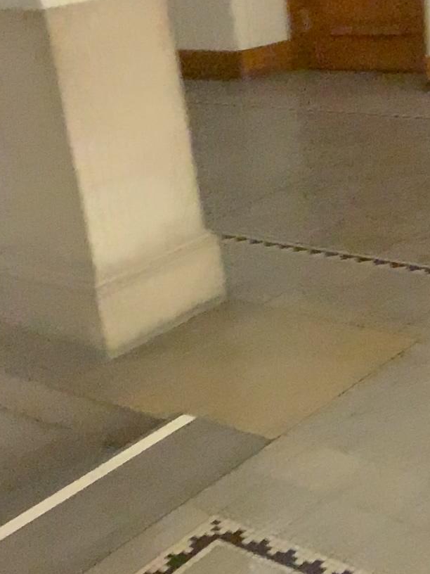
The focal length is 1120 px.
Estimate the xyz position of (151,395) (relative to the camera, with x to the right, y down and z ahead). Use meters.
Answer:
(-0.20, 0.34, 3.52)

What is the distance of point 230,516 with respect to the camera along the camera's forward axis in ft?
9.16

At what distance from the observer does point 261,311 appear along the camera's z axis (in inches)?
158

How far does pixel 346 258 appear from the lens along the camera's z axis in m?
4.41

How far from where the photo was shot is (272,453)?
305cm

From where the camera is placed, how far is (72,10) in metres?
3.52

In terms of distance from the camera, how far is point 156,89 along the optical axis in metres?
3.85

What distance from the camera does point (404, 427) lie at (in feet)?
10.1

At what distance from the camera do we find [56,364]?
3.90 metres

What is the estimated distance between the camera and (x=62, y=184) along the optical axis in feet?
12.0
